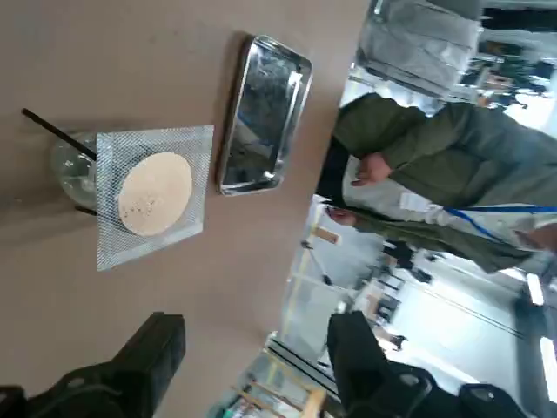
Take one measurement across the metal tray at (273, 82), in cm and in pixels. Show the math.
Real size ≈ 26.6 cm
Edge pixels: (250, 192), (281, 44)
Size in pixels = √((281 - 250)² + (192 - 44)²) = 151 px
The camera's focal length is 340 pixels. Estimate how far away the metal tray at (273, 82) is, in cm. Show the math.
Distance = focal length · real size / size in pixels = 340 · 26.6 / 151 = 59.9 cm
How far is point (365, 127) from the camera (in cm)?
97.1
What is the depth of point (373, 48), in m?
1.604
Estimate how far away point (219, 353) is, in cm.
85.1
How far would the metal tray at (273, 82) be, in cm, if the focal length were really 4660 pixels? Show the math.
Distance = focal length · real size / size in pixels = 4660 · 26.6 / 151 = 820.9 cm
